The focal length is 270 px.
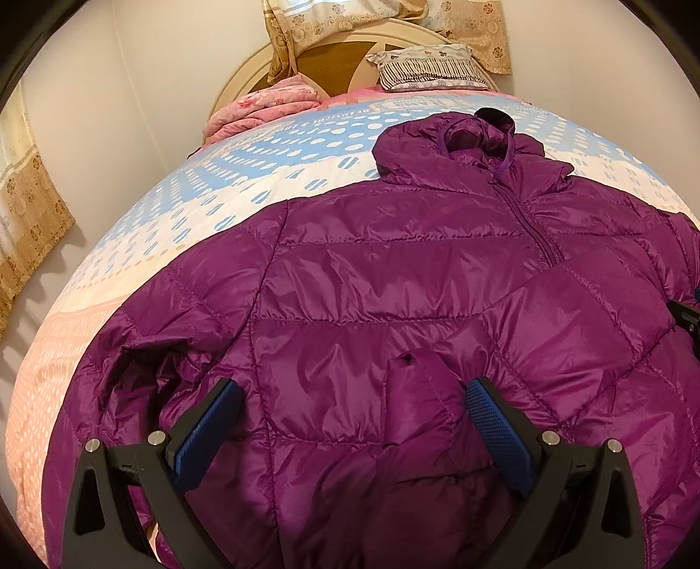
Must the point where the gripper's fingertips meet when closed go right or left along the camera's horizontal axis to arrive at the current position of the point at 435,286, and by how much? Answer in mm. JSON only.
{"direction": "right", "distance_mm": 40}

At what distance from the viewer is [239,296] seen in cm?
14.2

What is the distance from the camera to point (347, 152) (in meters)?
0.362

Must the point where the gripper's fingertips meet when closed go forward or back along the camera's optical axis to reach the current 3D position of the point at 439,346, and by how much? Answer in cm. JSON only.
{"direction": "back", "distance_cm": 2.5}

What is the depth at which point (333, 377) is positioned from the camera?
10.4 cm

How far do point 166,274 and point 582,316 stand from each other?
275mm

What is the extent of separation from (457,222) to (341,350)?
0.374 ft

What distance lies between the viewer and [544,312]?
0.102 m

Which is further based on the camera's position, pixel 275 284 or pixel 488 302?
pixel 275 284

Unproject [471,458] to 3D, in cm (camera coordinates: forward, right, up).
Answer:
(7.6, 4.1, -5.5)

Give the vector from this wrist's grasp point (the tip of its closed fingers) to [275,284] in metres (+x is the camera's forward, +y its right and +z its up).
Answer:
(0.015, -0.043, 0.044)

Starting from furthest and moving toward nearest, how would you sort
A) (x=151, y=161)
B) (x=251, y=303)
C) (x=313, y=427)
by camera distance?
(x=151, y=161), (x=251, y=303), (x=313, y=427)

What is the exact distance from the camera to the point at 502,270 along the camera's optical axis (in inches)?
4.98

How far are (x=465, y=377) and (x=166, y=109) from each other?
89.33 inches

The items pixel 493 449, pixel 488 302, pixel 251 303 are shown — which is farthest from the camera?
pixel 251 303

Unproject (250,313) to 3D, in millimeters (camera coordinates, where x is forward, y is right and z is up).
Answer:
(135, -54, -6)

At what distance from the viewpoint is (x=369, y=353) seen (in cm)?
10.8

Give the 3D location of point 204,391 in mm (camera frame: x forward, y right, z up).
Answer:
(108, -70, -43)

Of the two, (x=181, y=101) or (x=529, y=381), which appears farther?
(x=181, y=101)

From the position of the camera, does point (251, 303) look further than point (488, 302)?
Yes

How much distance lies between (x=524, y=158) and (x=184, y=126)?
207.9 cm

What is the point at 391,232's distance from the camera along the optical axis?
0.163 meters

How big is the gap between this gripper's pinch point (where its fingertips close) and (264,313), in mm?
53

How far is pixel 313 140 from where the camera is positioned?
1.527ft

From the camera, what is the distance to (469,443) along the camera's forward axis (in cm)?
8.0

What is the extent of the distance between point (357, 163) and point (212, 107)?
169.1 cm

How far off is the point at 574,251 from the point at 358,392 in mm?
155
